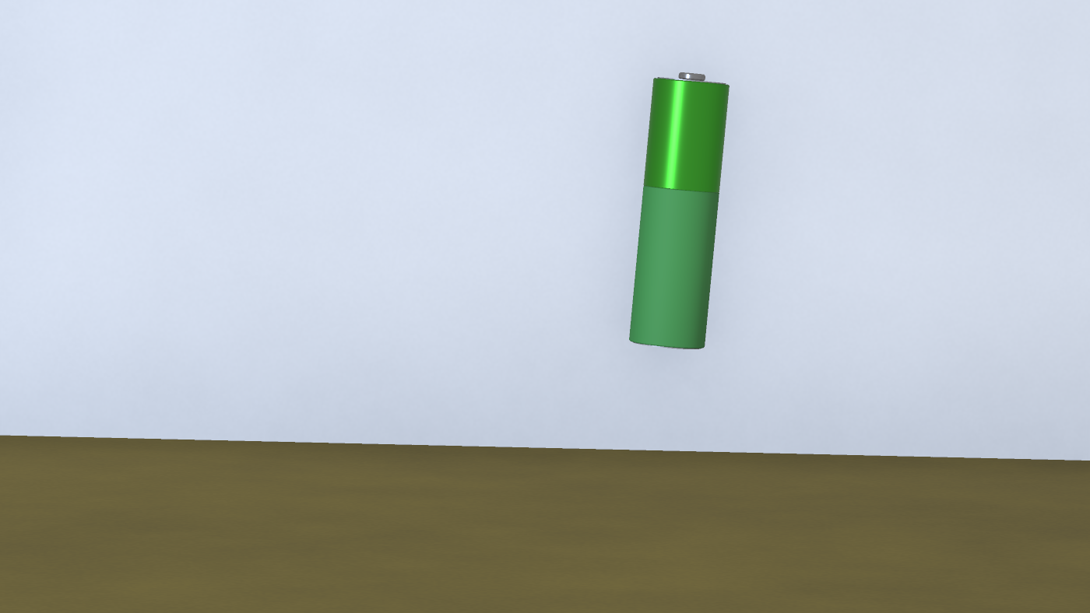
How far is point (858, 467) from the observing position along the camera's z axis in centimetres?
58.8

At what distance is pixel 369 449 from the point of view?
59.9 centimetres

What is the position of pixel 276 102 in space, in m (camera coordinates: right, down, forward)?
(-0.051, -0.039, 0.604)

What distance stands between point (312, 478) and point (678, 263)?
0.278ft

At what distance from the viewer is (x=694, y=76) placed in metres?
0.594

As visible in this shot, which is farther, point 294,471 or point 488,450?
point 488,450

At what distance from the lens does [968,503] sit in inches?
21.25

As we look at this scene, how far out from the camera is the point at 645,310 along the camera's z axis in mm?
594

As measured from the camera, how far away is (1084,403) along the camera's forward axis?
0.608 m

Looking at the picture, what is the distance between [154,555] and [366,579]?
0.036 metres

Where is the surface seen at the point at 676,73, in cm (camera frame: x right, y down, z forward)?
(2.5, -4.4, 60.4)

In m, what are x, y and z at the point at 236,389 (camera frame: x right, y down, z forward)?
(-0.059, 0.016, 0.608)

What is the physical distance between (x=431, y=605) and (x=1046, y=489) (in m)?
0.175

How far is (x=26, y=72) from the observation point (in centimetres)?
60.4

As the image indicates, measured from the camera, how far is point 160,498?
52.2cm

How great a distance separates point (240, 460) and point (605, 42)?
0.106m

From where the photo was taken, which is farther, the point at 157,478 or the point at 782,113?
the point at 782,113

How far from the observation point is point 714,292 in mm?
607

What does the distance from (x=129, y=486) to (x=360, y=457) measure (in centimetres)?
6.1
